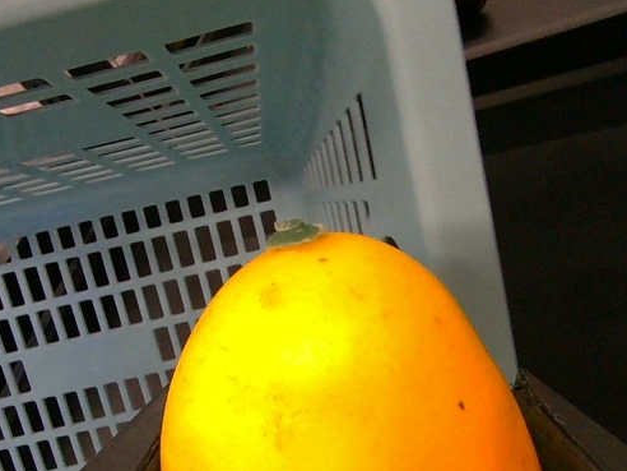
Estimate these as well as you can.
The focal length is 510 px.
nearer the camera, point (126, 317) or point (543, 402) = Point (543, 402)
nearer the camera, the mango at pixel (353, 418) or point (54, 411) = The mango at pixel (353, 418)
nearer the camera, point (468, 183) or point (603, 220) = Point (468, 183)
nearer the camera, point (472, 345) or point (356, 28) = Point (472, 345)
